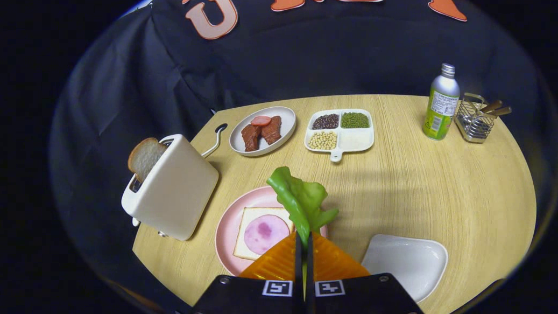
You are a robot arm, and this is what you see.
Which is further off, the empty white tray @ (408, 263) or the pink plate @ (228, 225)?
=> Of the pair the empty white tray @ (408, 263) and the pink plate @ (228, 225), the one farther out is the pink plate.
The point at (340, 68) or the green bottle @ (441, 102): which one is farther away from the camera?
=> Of the point at (340, 68) and the green bottle @ (441, 102), the camera is farther from the point at (340, 68).
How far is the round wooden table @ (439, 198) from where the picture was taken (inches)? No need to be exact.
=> The camera sees the round wooden table @ (439, 198) at a depth of 8 inches.
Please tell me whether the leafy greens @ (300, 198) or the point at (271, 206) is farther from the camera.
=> Of the leafy greens @ (300, 198) and the point at (271, 206), the one farther from the camera is the point at (271, 206).
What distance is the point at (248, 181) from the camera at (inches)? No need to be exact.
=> The point at (248, 181) has a depth from the camera of 16 inches.
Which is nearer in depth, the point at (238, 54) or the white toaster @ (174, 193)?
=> From the camera's viewpoint, the closer of the point at (238, 54) and the white toaster @ (174, 193) is the white toaster @ (174, 193).
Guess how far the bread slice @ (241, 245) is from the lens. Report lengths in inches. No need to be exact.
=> The camera depth at the bread slice @ (241, 245) is 10 inches.
